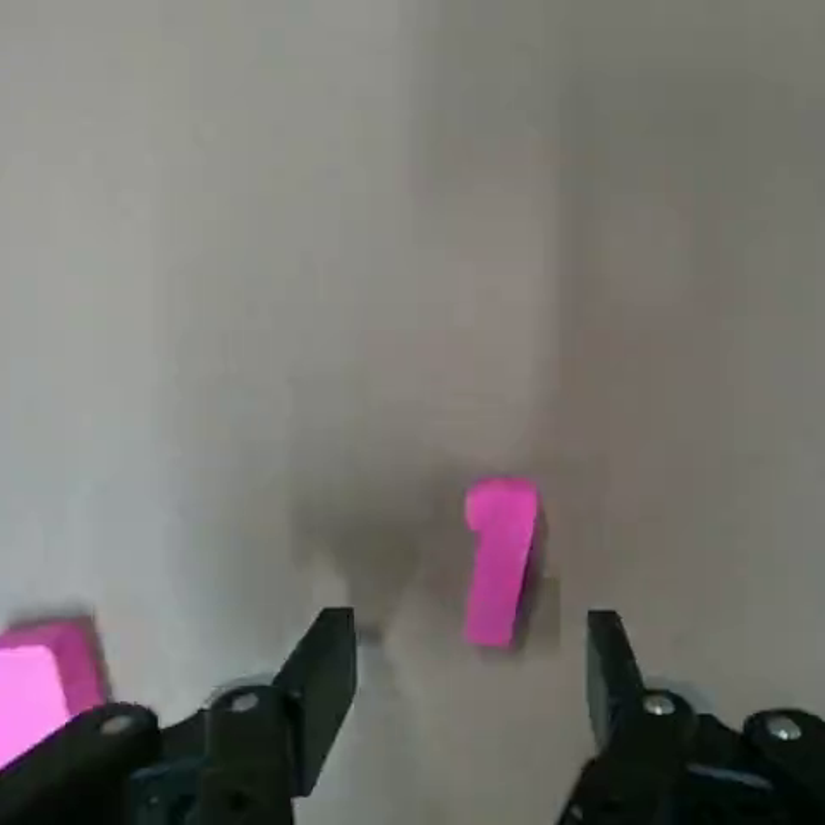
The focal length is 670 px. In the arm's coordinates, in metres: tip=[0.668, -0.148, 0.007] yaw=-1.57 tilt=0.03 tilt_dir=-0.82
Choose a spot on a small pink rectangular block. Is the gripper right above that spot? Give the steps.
Small pink rectangular block: pixel (30, 679)
Spot straight below the gripper: (472, 638)
Gap right in the image ≈ -0.105 m
Gap up in the image ≈ -0.009 m
Image right, in the arm's axes = (cos(yaw), sin(yaw)) = (cos(-1.57), sin(-1.57)) = (0.001, -1.000)
Image up, in the arm's axes = (-sin(yaw), cos(yaw)) = (1.000, 0.001)
Move = gap right × image right + gap up × image up = -0.105 × (0.001, -1.000) + (-0.009) × (1.000, 0.001) = (-0.009, 0.105) m
New position = tip + move = (0.668, -0.148) + (-0.009, 0.105) = (0.659, -0.043) m
Length of the move = √((-0.009)² + 0.105²) = 0.105 m
Lined up (within 0.02 m)? 0.105 ≥ 0.02, so no
